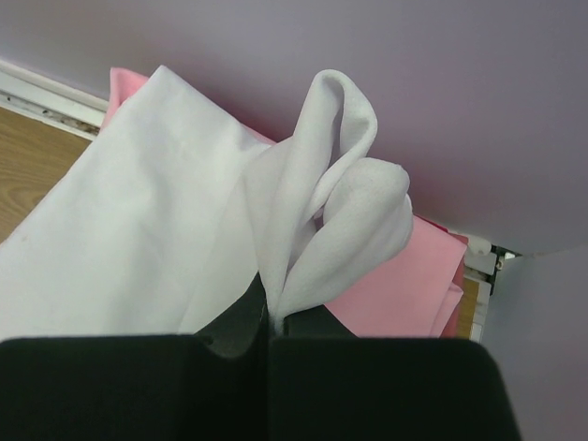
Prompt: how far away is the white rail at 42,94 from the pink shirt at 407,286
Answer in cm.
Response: Approximately 35.3 centimetres.

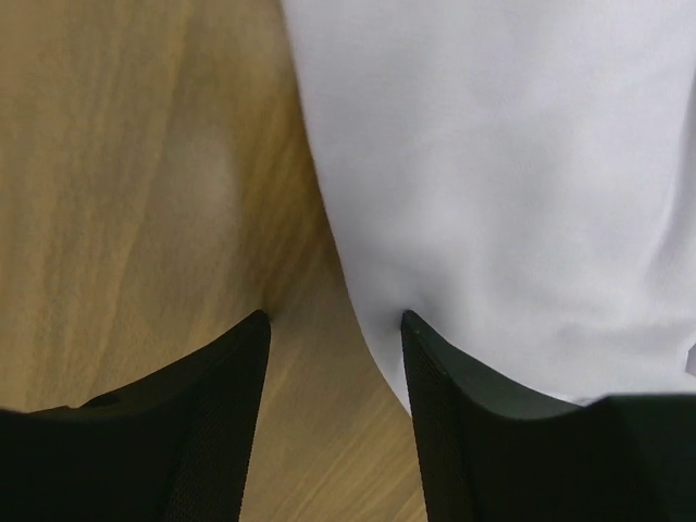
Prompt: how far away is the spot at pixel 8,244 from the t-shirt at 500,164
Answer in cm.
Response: Approximately 15.6 centimetres.

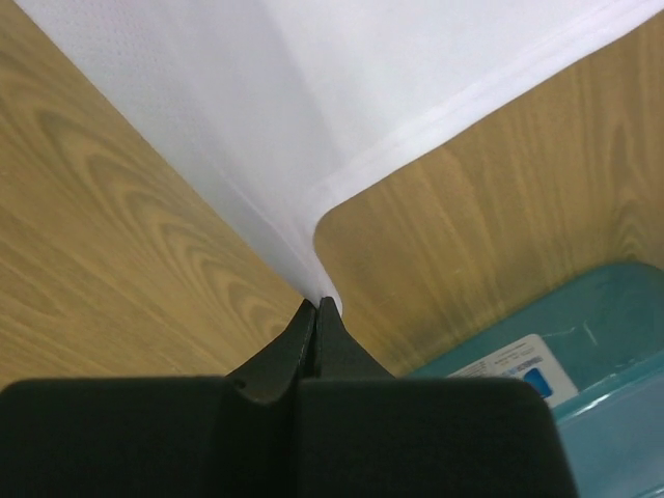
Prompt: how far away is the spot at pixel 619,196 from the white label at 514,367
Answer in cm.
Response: Approximately 11.7 centimetres.

